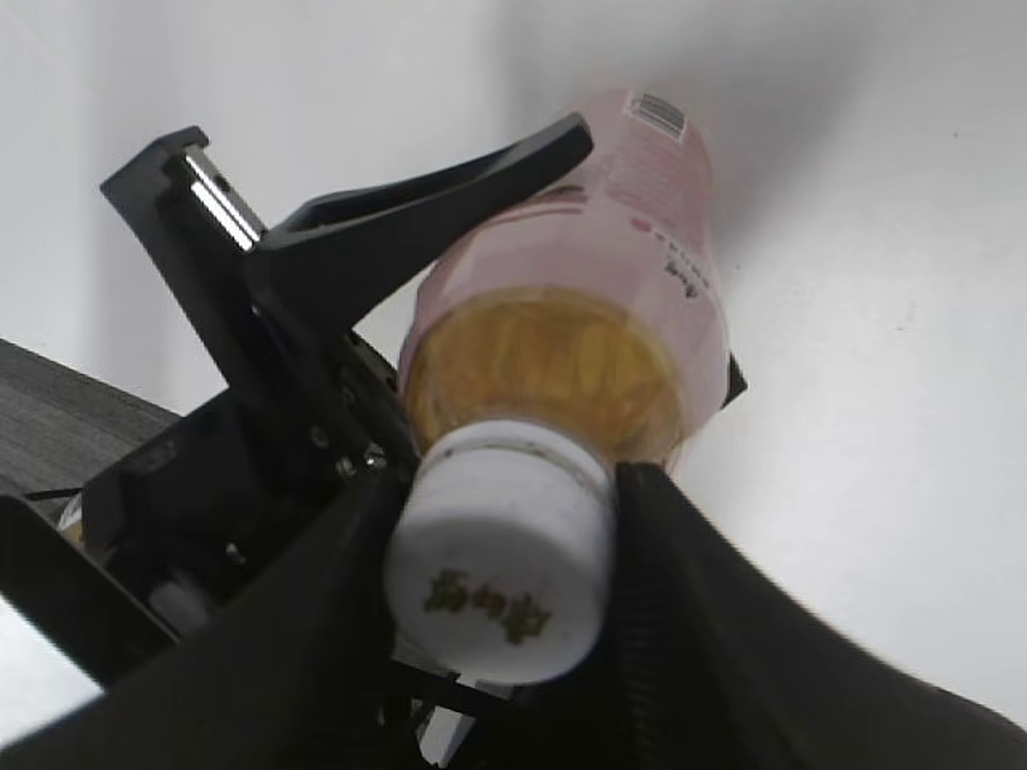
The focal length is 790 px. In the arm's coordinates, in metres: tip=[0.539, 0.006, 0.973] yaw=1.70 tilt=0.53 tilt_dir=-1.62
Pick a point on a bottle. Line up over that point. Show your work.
Bottle: pixel (570, 344)
Spot straight below the gripper: (772, 269)
Offset right in the picture ≈ 0.007 m (as if seen from straight overhead; perspective puts the point's pixel left of the landing spot)
Offset up in the picture ≈ 0.027 m (as if seen from straight overhead; perspective puts the point's pixel below the landing spot)
Picture right, in the arm's axes = (cos(yaw), sin(yaw)) = (cos(1.70), sin(1.70)) = (-0.129, 0.992)
Picture up, in the arm's axes = (-sin(yaw), cos(yaw)) = (-0.992, -0.129)
Move = offset right × picture right + offset up × picture up = 0.007 × (-0.129, 0.992) + 0.027 × (-0.992, -0.129) = (-0.028, 0.003) m
Target = tip + move = (0.539, 0.006) + (-0.028, 0.003) = (0.511, 0.009) m
Distance to move = √((-0.028)² + 0.003²) = 0.028 m
Lined up to begin with (within 0.02 m)? 0.028 ≥ 0.02, so no
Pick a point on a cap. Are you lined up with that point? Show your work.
Cap: pixel (506, 554)
Spot straight below the gripper: (772, 269)
Offset right in the picture ≈ 0.014 m (as if seen from straight overhead; perspective puts the point's pixel left of the landing spot)
Offset up in the picture ≈ 0.013 m (as if seen from straight overhead; perspective puts the point's pixel below the landing spot)
Picture right, in the arm's axes = (cos(yaw), sin(yaw)) = (cos(1.70), sin(1.70)) = (-0.129, 0.992)
Picture up, in the arm's axes = (-sin(yaw), cos(yaw)) = (-0.992, -0.129)
Move = offset right × picture right + offset up × picture up = 0.014 × (-0.129, 0.992) + 0.013 × (-0.992, -0.129) = (-0.015, 0.012) m
Target = tip + move = (0.539, 0.006) + (-0.015, 0.012) = (0.524, 0.018) m
Distance to move = √((-0.015)² + 0.012²) = 0.019 m
Lined up (within 0.02 m)? 0.019 < 0.02, so yes
